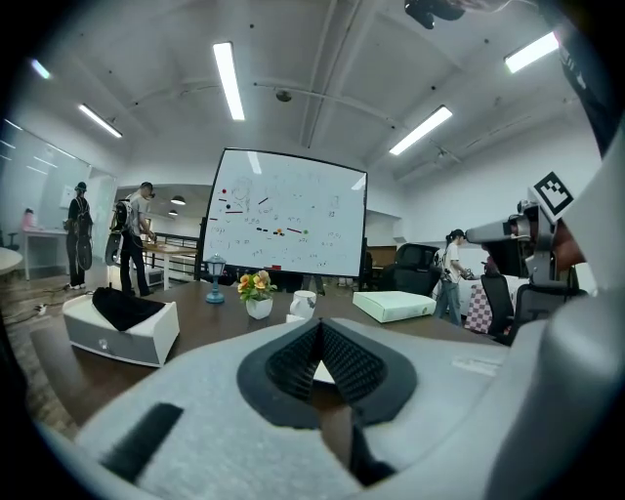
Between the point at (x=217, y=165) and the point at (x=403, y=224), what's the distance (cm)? 461.4
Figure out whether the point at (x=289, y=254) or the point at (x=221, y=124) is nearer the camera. point at (x=289, y=254)
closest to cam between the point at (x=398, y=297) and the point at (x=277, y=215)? point at (x=398, y=297)
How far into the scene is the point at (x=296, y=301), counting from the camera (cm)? 45.0
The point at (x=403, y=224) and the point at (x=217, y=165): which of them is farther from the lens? point at (x=403, y=224)
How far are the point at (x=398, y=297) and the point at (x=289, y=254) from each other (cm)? 72.0
